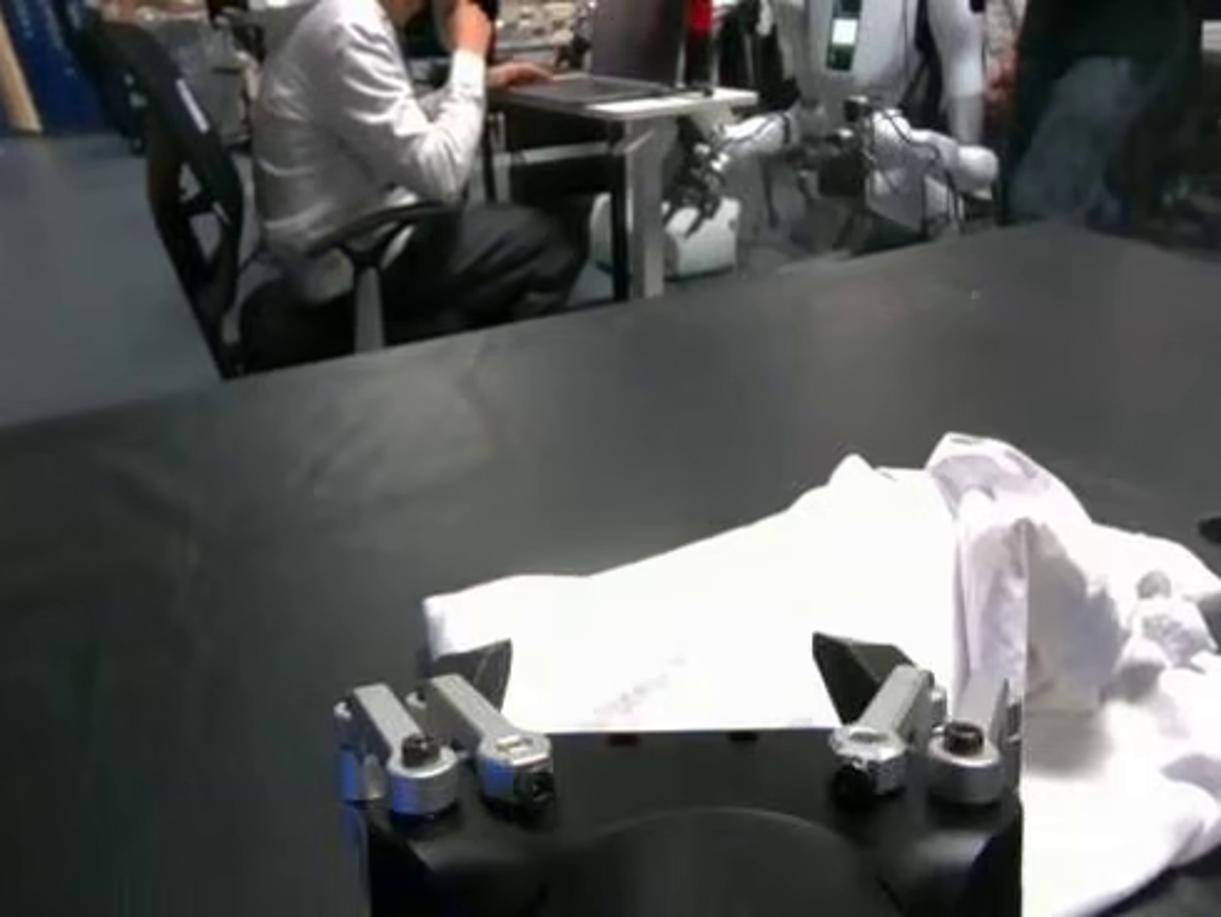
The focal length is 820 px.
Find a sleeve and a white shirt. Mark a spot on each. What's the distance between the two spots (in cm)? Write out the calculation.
Sleeve: at (419, 145), depth ≈ 140.2 cm
White shirt: at (365, 148), depth ≈ 140.7 cm
Offset across the image ≈ 9.6 cm
Depth offset = 140.7 − 140.2 = 0.5 cm
Straight-line distance = √(offset across the image² + depth offset²) = √(9.6² + 0.5²) = 9.6 cm
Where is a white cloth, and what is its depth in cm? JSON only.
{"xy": [1067, 609], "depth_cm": 26.6}
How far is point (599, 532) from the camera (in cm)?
41.5
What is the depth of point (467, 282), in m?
1.632
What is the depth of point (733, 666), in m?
0.317
